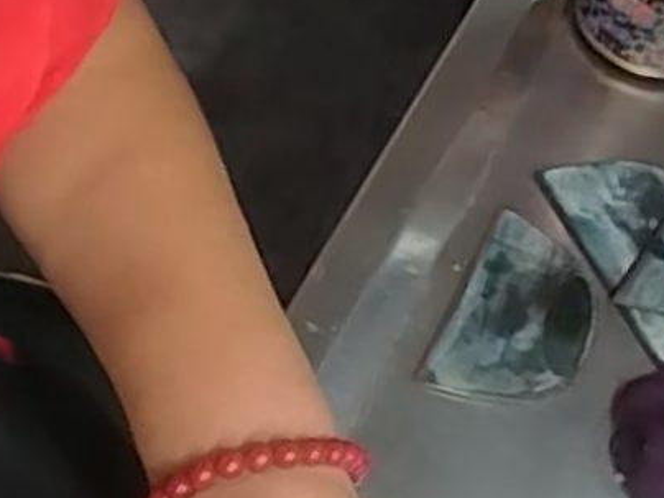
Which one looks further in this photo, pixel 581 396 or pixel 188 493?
pixel 581 396

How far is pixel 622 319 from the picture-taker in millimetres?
452

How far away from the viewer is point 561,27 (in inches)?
21.33

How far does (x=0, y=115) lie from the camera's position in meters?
0.337

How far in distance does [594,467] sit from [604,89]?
201mm

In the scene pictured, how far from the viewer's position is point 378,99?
1227 millimetres

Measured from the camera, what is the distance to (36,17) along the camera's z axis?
0.325 metres

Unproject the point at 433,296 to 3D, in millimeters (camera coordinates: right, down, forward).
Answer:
(42, 20, 446)

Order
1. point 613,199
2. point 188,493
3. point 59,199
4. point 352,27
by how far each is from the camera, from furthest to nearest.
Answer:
point 352,27 → point 613,199 → point 59,199 → point 188,493

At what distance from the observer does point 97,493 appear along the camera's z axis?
39.2 cm

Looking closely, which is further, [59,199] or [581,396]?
[581,396]

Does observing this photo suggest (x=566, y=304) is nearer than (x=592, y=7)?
Yes

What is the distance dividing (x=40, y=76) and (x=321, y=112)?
913 millimetres

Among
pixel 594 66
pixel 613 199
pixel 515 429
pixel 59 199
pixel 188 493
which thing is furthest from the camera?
pixel 594 66

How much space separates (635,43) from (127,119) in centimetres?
27.0

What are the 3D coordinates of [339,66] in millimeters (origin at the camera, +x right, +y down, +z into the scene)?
(9, -219, 1260)

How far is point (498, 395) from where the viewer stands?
16.73 inches

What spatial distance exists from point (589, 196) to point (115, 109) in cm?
22.9

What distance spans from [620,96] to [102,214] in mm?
304

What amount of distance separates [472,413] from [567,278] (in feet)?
0.233

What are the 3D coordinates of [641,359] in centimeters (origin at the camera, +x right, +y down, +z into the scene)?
(12.6, 4.5, 44.4)

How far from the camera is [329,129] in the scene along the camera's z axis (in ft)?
4.059

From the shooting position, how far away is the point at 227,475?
0.278 m
